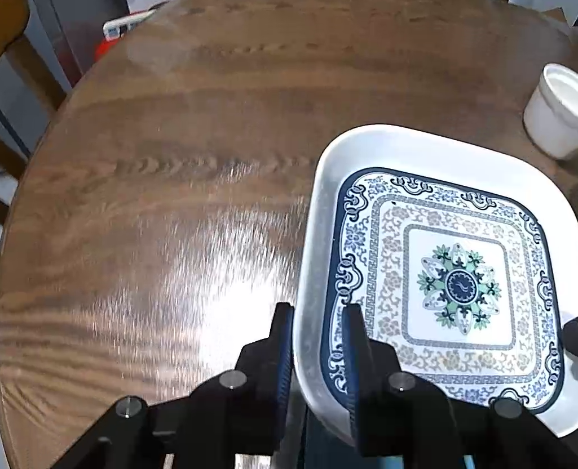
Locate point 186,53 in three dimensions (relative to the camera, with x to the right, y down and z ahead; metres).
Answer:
(-0.113, -0.189, 0.319)

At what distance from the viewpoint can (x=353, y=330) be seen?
10.8 centimetres

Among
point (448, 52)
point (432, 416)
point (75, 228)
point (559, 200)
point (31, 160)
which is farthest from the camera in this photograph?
point (448, 52)

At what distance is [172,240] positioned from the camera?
0.221 meters

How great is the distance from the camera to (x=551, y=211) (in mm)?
153

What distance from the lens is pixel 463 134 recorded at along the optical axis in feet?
0.866

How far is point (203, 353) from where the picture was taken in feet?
0.617

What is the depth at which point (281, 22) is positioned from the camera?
0.344 metres

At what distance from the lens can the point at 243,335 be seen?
19.3cm

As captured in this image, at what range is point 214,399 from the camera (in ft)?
0.246

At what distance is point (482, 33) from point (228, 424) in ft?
1.666

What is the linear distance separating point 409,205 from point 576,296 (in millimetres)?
103

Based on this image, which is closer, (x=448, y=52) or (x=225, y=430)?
(x=225, y=430)

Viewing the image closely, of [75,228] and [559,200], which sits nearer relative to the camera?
[559,200]

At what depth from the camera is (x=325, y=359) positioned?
0.403ft

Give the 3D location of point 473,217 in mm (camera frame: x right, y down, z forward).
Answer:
(95, -9, 160)

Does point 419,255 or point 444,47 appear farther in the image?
point 444,47

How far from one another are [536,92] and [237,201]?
28.0 centimetres

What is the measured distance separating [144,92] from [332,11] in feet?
0.802

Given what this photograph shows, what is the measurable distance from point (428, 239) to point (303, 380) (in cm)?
8.6

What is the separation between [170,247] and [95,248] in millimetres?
60

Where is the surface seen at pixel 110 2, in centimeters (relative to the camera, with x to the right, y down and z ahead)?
(-69.3, -84.7, 94.7)

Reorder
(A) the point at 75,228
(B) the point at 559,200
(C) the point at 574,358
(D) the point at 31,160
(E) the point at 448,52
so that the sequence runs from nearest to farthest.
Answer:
(C) the point at 574,358 < (B) the point at 559,200 < (A) the point at 75,228 < (D) the point at 31,160 < (E) the point at 448,52
